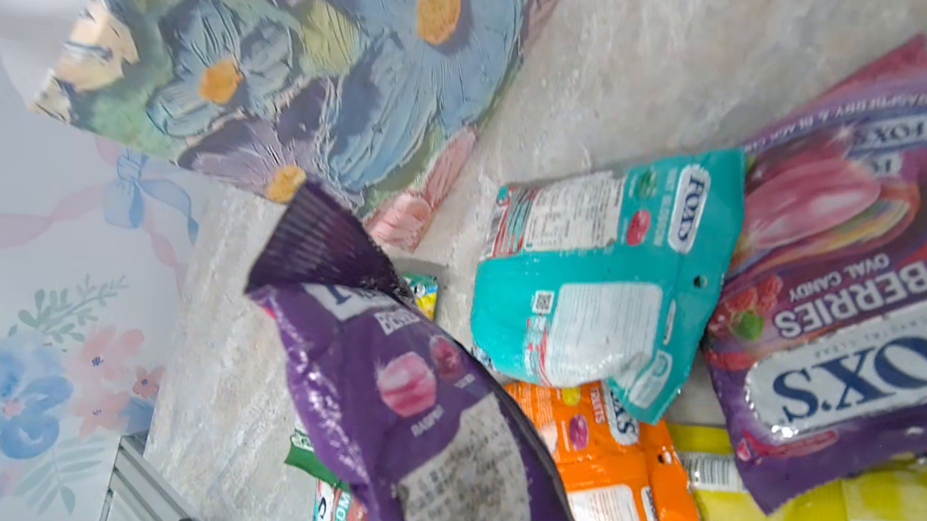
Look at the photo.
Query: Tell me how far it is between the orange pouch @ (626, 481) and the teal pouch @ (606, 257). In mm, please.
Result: Approximately 112 mm.
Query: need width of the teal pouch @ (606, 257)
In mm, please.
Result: Somewhere near 142 mm.
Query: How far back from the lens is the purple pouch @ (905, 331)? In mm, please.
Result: That's 202 mm.
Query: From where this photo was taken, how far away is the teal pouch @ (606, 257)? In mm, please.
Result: It's 269 mm away.
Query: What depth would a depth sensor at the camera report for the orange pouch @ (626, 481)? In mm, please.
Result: Approximately 264 mm.
